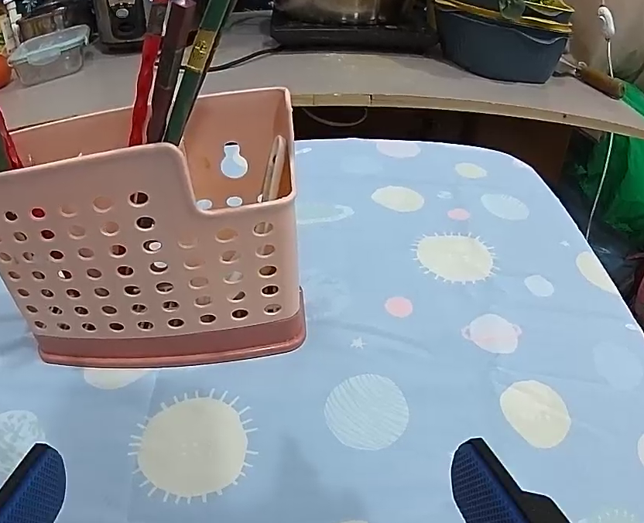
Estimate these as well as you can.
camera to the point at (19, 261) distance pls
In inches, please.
9.1 inches

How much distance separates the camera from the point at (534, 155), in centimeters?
75.5 centimeters

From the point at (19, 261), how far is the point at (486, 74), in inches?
27.0 inches

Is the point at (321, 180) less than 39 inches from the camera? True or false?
true

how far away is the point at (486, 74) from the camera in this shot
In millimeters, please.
681 millimeters

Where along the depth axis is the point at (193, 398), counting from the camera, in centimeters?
26.2 centimeters

